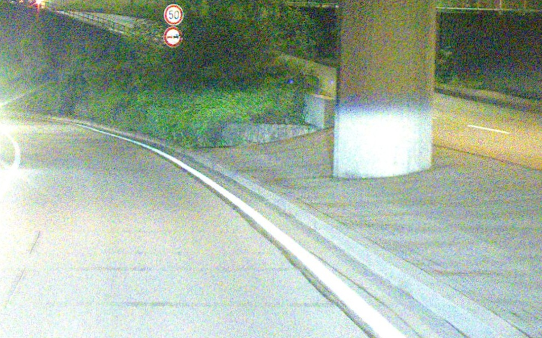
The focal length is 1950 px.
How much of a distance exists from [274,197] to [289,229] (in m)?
5.72

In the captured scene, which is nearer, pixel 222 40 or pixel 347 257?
pixel 347 257

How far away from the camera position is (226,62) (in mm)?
46945

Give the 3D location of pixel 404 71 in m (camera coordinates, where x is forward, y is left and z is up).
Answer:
(26.43, -1.80, 1.31)

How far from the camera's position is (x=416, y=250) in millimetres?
16399

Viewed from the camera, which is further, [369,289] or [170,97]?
[170,97]

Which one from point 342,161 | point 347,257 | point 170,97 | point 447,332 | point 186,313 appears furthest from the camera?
point 170,97

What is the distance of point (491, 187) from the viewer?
23.9 metres

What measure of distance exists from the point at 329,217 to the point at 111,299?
6845 millimetres

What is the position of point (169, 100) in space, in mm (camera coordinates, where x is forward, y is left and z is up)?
(56640, 2952, 1975)

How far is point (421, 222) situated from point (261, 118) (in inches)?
886

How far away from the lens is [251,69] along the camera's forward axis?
45.1 metres

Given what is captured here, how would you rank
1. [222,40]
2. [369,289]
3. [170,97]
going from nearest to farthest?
[369,289], [222,40], [170,97]

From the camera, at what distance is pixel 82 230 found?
20016mm

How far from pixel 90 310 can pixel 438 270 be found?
2.97 m

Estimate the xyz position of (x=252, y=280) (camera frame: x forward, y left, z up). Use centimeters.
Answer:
(1524, 14, -86)

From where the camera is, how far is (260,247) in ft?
60.0

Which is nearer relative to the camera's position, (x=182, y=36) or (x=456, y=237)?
(x=456, y=237)

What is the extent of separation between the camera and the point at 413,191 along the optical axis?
23.9 meters

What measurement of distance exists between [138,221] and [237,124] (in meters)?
20.7

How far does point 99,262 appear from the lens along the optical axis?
649 inches

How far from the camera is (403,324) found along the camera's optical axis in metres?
12.6

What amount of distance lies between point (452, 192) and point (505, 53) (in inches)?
1322
